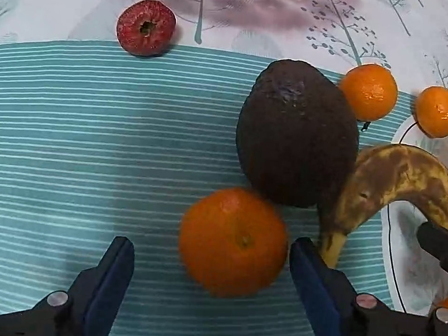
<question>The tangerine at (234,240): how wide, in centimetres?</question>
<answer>The width across the tangerine at (234,240) works out to 4.3 cm.</answer>
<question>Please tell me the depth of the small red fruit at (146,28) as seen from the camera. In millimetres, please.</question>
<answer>From where the picture was taken, the small red fruit at (146,28) is about 147 mm away.</answer>
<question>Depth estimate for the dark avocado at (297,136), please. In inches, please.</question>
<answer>The z-distance from the camera to the dark avocado at (297,136) is 4.1 in.</answer>
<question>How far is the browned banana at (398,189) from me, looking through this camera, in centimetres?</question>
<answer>The distance between the lens and the browned banana at (398,189) is 13.5 cm.</answer>
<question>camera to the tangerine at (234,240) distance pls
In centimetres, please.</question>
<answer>The tangerine at (234,240) is at a depth of 10.3 cm.</answer>
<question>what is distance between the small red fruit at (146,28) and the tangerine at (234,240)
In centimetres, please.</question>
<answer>In the real scene, the small red fruit at (146,28) and the tangerine at (234,240) are separated by 12.2 cm, point to point.</answer>
